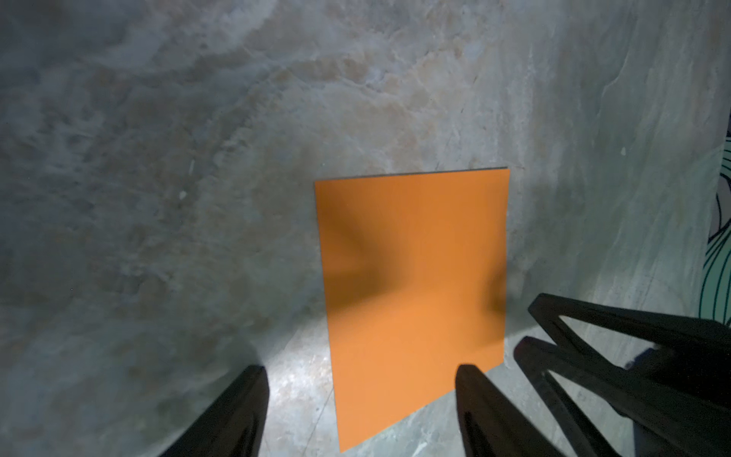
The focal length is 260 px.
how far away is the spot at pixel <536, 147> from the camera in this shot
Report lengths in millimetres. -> 166 mm
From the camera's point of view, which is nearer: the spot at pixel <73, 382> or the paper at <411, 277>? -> the spot at pixel <73, 382>
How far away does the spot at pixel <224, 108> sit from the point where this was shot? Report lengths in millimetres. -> 88 mm
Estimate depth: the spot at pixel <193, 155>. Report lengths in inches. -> 3.4 in
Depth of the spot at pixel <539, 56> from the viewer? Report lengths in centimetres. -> 15.6 cm
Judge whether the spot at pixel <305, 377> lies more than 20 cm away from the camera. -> no
